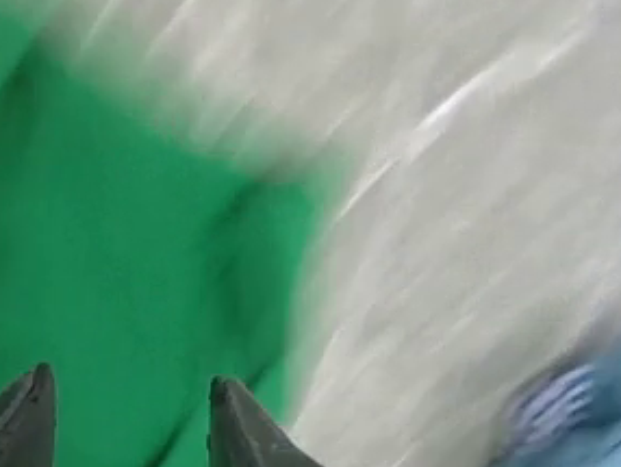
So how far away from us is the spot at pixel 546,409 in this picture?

52.5 centimetres

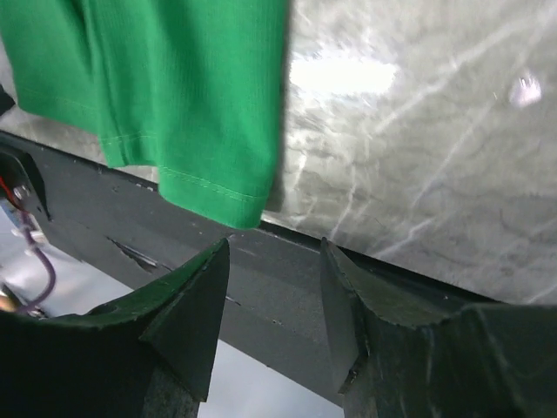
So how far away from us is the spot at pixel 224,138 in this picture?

14.3 centimetres

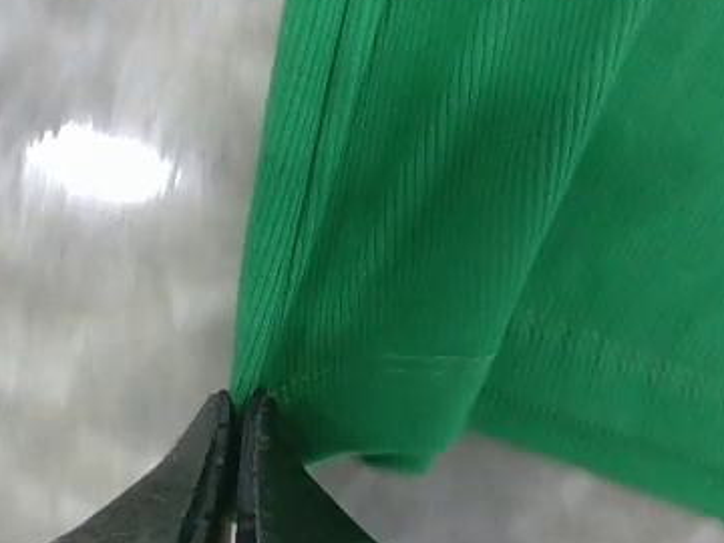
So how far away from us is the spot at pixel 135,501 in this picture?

9.0 centimetres

